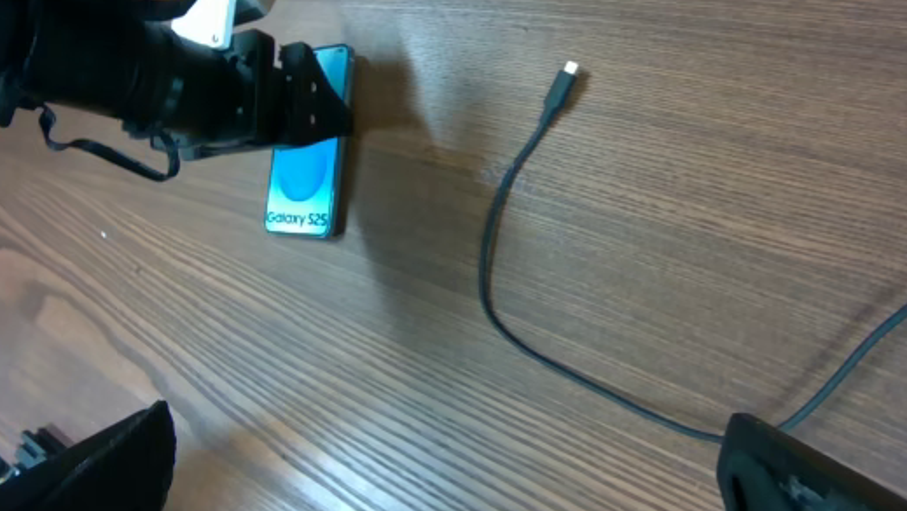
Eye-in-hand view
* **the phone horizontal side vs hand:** Left.
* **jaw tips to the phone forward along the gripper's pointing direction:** 33.1 cm.
